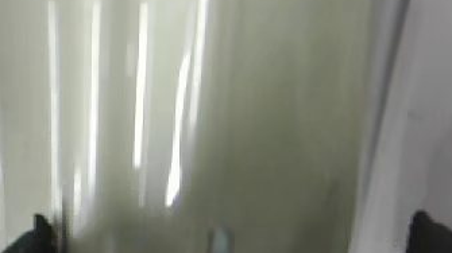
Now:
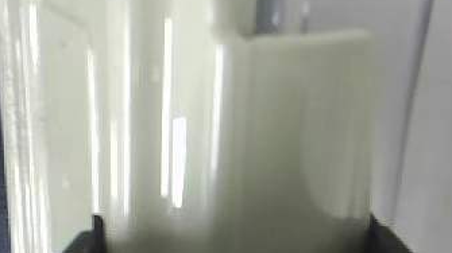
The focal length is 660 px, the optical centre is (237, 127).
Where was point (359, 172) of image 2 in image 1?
moved
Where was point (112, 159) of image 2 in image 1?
moved
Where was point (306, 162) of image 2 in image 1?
moved
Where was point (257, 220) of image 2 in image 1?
moved
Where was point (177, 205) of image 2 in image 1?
moved
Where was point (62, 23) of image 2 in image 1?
moved
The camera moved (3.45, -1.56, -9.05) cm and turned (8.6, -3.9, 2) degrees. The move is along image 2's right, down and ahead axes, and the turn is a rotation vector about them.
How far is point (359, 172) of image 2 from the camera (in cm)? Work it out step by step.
In image 1: it moved, so can't triangulate
Depth by eye ~ 9.7 cm
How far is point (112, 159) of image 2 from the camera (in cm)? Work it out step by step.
In image 1: it moved, so can't triangulate
Depth by eye ~ 10.4 cm
